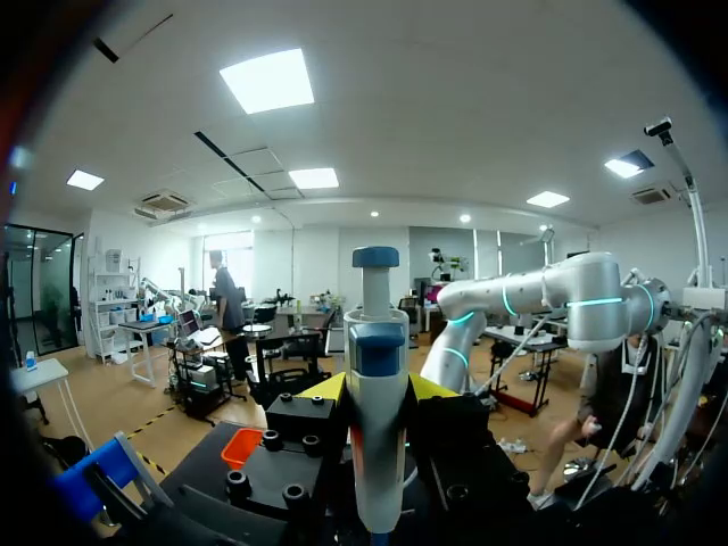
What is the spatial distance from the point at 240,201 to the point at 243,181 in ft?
2.922

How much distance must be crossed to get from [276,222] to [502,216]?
460.5 centimetres

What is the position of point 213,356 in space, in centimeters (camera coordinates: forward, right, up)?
(236.3, -197.3, -87.4)

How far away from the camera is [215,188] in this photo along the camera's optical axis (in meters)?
2.721

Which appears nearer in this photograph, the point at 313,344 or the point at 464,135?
the point at 313,344

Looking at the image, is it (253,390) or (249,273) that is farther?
(249,273)

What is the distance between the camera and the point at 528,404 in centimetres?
176.4

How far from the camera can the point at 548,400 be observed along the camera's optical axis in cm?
186.9

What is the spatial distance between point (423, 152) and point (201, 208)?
151.93 inches

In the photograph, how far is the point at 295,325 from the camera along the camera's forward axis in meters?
4.010

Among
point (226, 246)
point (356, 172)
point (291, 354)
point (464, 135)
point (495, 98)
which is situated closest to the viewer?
point (495, 98)

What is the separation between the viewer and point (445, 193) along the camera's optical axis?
3594 millimetres

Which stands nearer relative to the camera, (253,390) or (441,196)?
(253,390)

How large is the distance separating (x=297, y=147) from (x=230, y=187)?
1.452m

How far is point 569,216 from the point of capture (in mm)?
3867

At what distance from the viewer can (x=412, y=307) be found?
4900 mm

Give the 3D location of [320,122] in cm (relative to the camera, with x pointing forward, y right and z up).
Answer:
(173.2, -48.6, 142.9)

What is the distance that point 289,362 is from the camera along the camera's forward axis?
3178 mm

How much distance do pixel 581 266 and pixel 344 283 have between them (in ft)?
16.119

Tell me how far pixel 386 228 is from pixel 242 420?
15.035 ft

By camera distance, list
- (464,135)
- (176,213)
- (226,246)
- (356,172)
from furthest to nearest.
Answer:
1. (226,246)
2. (176,213)
3. (356,172)
4. (464,135)

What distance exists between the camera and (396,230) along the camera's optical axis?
5.300m

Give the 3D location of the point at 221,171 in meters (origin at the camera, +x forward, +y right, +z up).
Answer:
(2.290, -1.903, 1.403)
